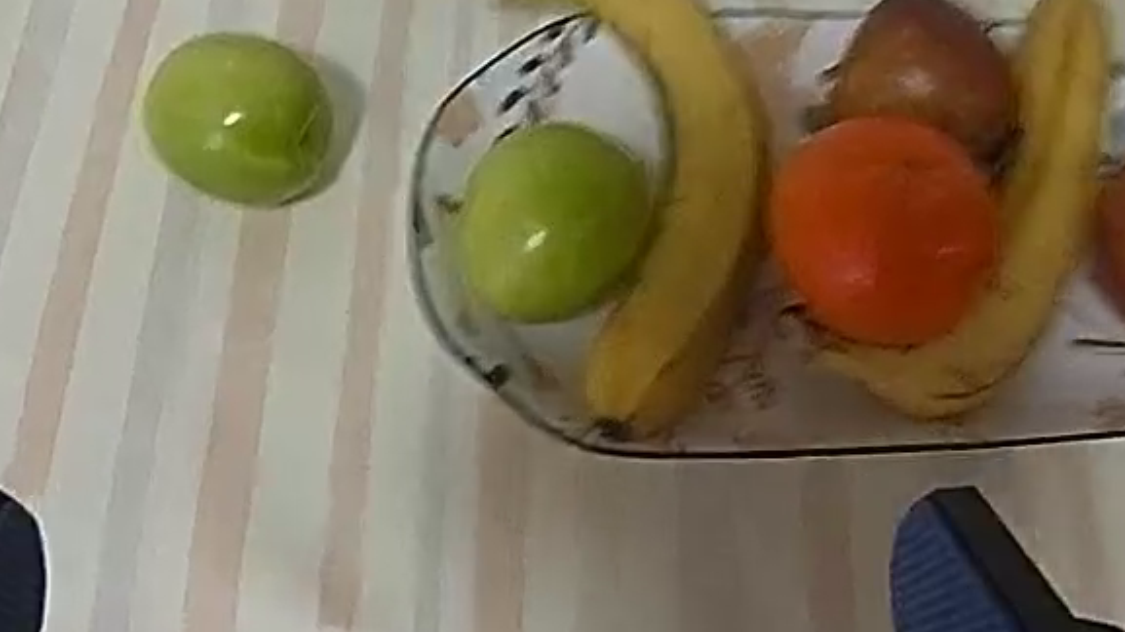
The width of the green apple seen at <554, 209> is 2.1in.
